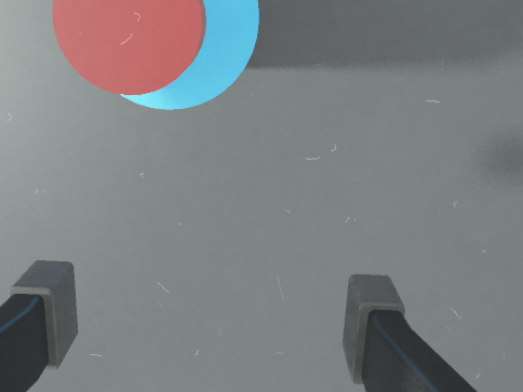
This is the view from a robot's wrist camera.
Question: What depth does the camera see the bottle at column 157, row 13 at?
A) 24.3 cm
B) 15.8 cm
C) 10.3 cm
D) 6.7 cm
Answer: C

Question: distance camera the spot at pixel column 198, row 115
A) 54.7 cm
B) 28.8 cm
C) 104.1 cm
Answer: B

Question: How much distance separates the camera from the spot at pixel column 507, row 165?
A) 60.8 cm
B) 30.3 cm
Answer: B

Question: For the spot at pixel column 172, row 371 and the spot at pixel column 396, row 145, whose distance to the camera is larger?
A) the spot at pixel column 172, row 371
B) the spot at pixel column 396, row 145
Answer: A

